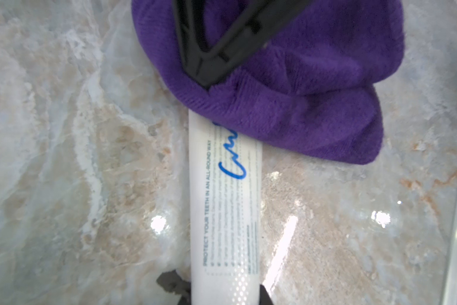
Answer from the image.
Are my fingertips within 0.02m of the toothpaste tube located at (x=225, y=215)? nope
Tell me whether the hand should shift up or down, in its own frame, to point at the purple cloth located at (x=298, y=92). up
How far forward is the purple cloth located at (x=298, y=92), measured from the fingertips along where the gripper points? about 5.1cm
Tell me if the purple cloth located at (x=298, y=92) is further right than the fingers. yep
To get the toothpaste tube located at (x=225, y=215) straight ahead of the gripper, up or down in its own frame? up
